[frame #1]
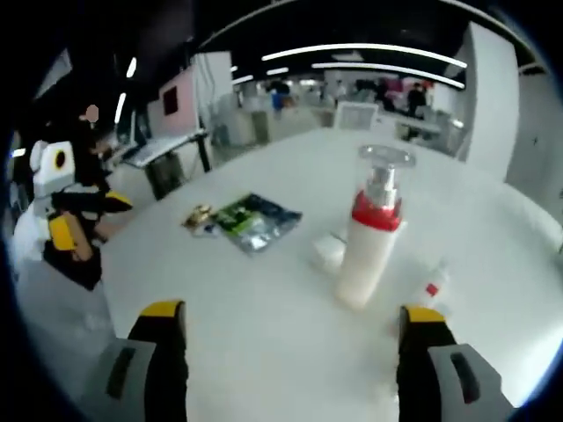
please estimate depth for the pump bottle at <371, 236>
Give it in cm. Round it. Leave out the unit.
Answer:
12
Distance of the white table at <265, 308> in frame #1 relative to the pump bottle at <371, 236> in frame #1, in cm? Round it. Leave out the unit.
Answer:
15
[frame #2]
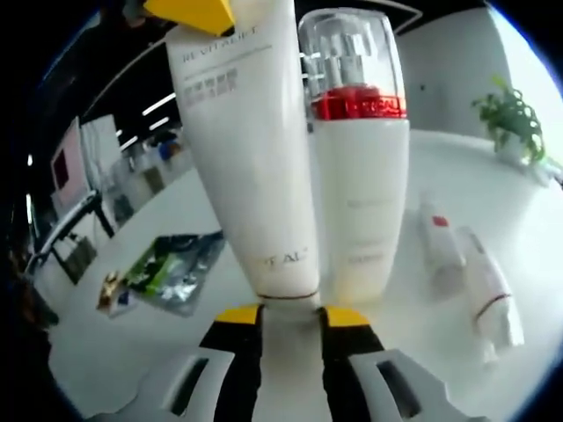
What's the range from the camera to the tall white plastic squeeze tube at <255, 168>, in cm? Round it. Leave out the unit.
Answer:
6
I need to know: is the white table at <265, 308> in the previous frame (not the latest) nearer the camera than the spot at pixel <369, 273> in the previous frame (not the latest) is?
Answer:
No.
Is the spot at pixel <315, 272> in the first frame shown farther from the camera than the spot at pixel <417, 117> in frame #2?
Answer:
No.
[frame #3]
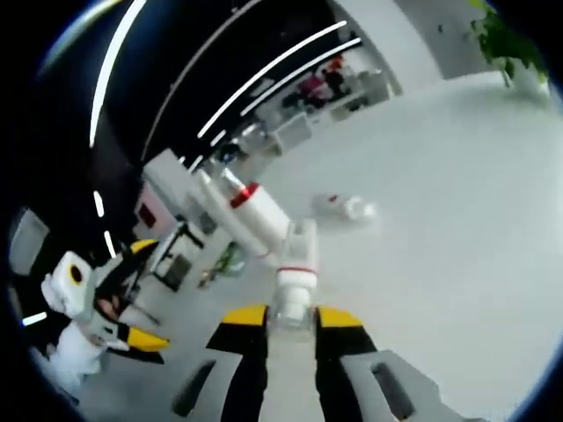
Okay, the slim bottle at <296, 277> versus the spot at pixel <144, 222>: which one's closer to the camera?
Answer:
slim bottle at <296, 277>
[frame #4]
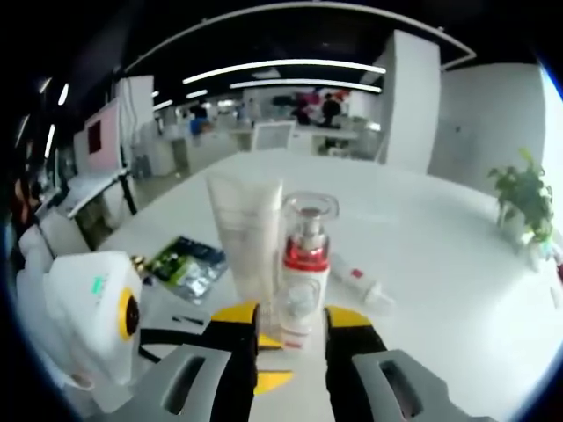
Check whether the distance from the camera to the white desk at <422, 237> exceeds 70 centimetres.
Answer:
No.
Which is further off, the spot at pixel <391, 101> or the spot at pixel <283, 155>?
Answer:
spot at pixel <391, 101>
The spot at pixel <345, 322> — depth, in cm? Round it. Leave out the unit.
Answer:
8
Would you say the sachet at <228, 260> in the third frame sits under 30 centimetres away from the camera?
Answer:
No.
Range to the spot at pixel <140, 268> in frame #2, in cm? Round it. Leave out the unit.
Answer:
19
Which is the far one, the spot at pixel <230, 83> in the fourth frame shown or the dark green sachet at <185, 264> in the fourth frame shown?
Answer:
spot at pixel <230, 83> in the fourth frame shown
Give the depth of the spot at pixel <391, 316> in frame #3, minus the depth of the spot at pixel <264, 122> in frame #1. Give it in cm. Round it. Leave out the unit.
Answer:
-273
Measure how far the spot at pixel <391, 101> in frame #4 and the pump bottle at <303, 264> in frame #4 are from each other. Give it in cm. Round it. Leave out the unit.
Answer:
291
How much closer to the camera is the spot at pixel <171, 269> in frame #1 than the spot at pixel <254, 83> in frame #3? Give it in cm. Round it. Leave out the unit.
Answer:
274
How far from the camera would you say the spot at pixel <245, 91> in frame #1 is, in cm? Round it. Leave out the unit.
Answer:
325
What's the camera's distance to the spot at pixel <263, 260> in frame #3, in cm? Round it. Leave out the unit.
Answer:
29
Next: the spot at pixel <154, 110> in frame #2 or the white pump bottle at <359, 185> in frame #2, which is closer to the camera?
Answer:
white pump bottle at <359, 185> in frame #2
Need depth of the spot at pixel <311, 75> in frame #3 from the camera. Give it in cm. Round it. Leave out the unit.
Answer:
277
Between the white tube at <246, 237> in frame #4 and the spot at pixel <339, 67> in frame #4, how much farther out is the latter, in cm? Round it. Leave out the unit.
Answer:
260
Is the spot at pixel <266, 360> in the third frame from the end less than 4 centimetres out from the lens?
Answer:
No.
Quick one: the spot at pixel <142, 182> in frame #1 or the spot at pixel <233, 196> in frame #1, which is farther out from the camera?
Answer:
spot at pixel <142, 182> in frame #1
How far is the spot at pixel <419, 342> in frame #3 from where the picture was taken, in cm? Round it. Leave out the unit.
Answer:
10
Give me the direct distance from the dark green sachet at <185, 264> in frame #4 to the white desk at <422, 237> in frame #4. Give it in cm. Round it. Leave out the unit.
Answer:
50
